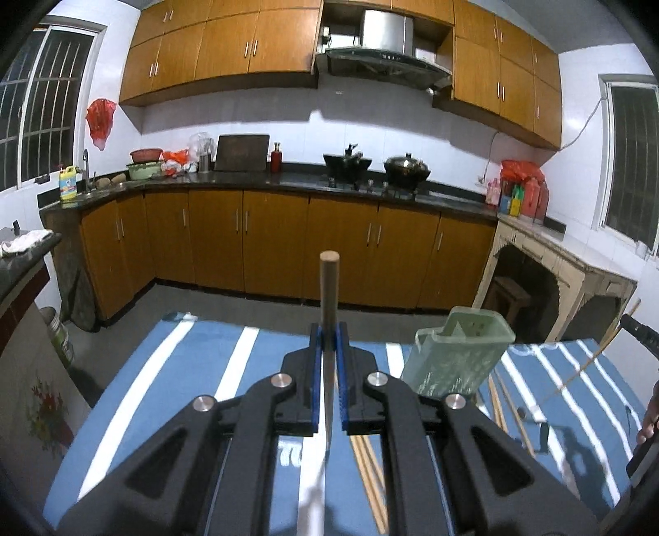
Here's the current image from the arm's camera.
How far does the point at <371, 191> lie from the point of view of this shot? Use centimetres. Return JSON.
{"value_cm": 136.3}

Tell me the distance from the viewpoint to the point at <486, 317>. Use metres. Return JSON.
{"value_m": 0.312}

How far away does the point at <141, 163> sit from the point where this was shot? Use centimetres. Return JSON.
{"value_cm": 147.1}

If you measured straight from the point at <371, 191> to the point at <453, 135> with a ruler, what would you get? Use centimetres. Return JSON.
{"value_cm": 101.5}

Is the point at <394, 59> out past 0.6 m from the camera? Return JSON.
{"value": true}

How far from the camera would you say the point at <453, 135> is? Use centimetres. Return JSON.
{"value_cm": 163.2}

